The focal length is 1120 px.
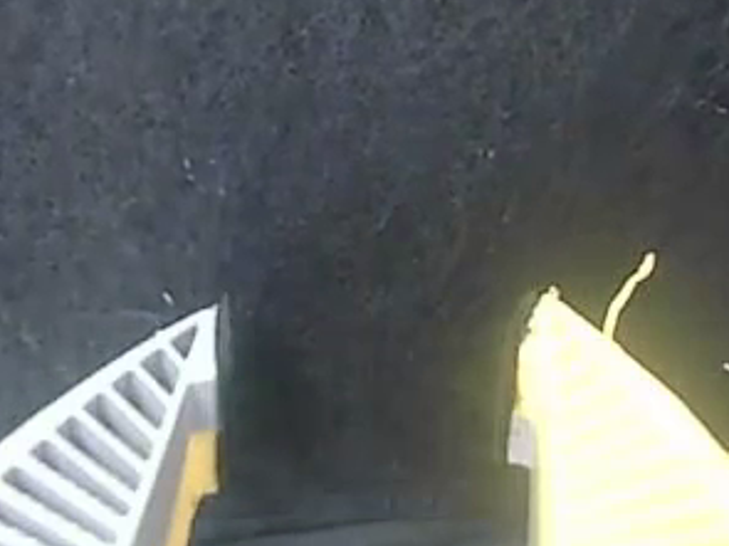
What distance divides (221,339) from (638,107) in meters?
0.056

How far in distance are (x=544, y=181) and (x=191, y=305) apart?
0.044 meters

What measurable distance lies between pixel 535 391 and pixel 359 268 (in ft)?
0.098

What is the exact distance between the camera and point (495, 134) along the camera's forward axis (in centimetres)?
13.1

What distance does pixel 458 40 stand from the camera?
0.129 meters

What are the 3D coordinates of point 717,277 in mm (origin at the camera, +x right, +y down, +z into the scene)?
(42, 1, 137)

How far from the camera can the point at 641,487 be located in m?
0.098

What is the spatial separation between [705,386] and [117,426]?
0.238ft

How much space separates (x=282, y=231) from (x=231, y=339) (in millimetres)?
14

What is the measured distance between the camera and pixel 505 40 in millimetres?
129

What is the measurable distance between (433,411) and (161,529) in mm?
46

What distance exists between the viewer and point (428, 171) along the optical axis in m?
0.131

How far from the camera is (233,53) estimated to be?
127mm

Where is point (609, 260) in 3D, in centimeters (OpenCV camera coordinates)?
(2.9, -0.2, 13.5)

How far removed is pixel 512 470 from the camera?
0.139 meters

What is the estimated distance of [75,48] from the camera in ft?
0.411

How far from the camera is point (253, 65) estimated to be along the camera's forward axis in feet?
0.417

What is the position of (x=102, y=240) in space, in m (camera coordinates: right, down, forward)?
(-0.030, -0.004, 0.130)
